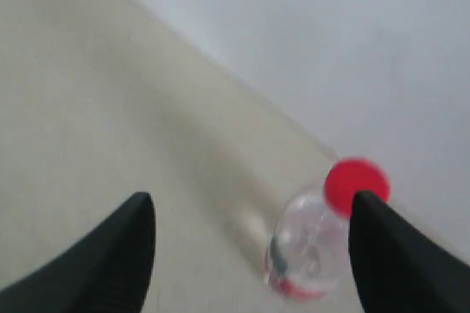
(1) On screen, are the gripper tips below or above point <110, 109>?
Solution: In the camera image, the gripper tips are below point <110, 109>.
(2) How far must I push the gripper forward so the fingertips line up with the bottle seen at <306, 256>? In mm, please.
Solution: 128 millimeters in the pointing direction.
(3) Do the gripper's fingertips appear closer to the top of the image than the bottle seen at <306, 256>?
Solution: Yes.
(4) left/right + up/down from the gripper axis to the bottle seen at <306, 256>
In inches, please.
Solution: It's 1.3 inches right and 4.7 inches down.
